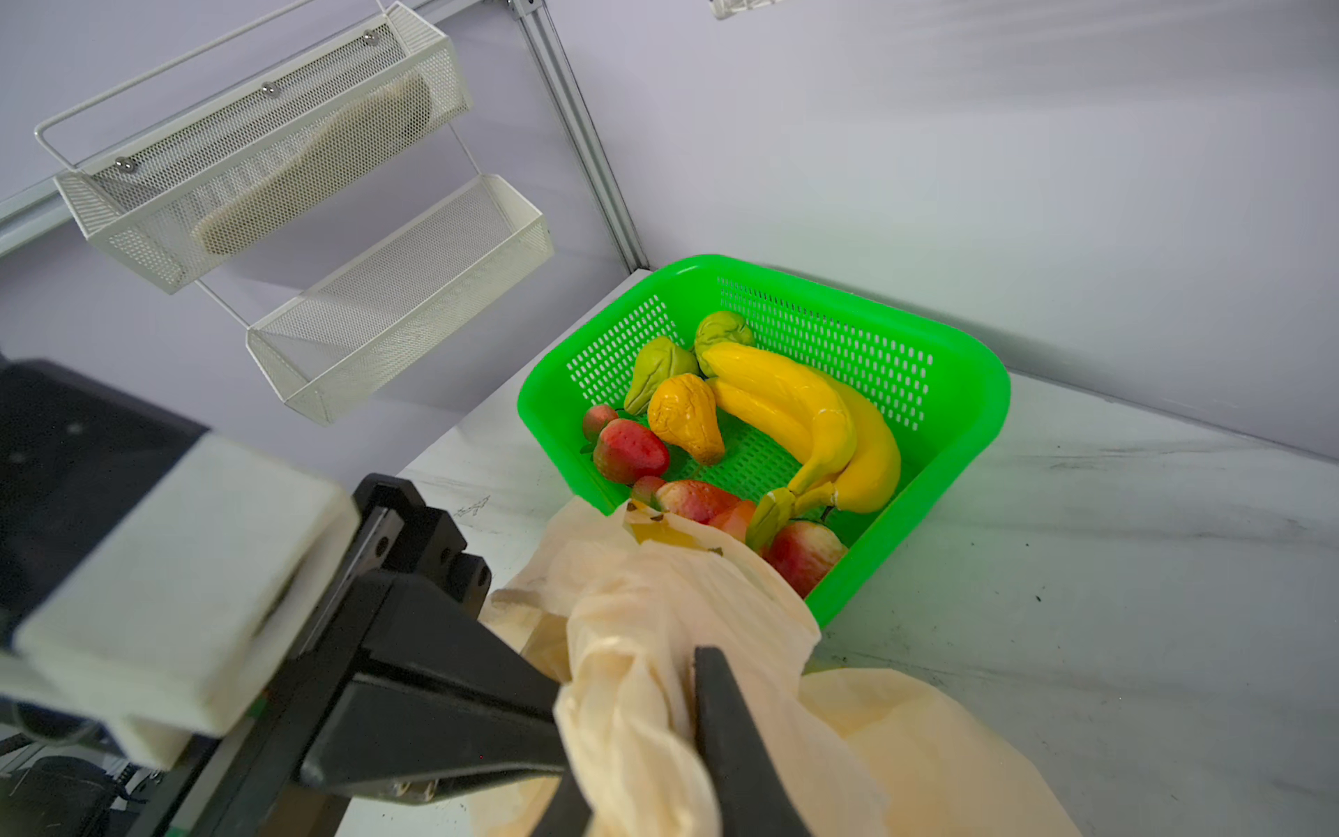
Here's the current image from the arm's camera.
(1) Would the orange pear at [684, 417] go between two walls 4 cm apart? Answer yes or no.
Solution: no
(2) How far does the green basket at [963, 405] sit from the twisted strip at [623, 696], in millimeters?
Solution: 313 mm
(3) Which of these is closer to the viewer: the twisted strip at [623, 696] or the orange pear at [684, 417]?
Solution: the twisted strip
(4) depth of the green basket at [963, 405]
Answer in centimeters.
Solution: 31.0 cm
